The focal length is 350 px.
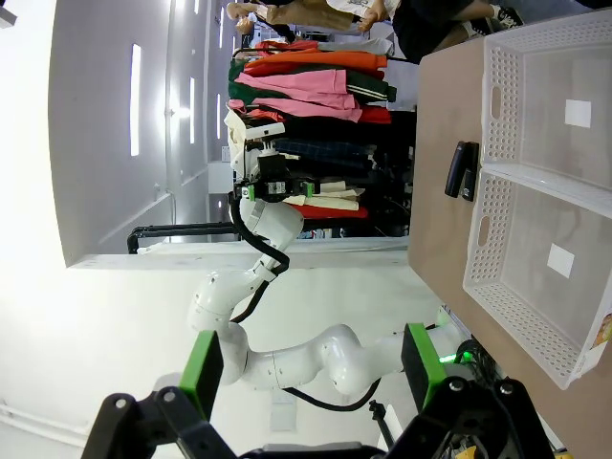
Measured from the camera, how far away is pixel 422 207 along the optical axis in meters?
0.869

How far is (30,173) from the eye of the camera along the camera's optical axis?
151.7 cm

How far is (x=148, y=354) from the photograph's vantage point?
1.897m

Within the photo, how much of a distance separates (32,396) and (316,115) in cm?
308.8

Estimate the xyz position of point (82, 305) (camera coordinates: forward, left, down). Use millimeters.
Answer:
(1780, 1393, 423)

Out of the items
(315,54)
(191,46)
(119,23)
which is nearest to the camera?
(315,54)

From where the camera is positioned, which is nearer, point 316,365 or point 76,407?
point 316,365

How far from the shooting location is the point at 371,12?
1603 millimetres

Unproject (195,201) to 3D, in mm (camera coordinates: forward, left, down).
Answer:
(4482, 1541, -474)

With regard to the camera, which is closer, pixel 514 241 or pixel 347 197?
pixel 514 241

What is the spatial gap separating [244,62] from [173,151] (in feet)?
7.275

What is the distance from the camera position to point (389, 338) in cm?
93.4

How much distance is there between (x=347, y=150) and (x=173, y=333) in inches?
55.80

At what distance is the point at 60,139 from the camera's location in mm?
1599

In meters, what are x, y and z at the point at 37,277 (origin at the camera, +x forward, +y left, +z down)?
(1.712, 1.729, 0.262)

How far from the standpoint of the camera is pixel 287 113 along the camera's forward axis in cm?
165.5

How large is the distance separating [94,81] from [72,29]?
1.481ft

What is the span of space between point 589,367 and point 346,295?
167.7 centimetres

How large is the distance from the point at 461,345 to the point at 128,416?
3.135 feet

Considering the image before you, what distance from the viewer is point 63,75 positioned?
4.944ft

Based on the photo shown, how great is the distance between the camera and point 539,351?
37.0 cm

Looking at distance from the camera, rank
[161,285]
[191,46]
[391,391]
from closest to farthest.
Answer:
[391,391] → [161,285] → [191,46]

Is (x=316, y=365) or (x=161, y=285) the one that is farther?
(x=161, y=285)
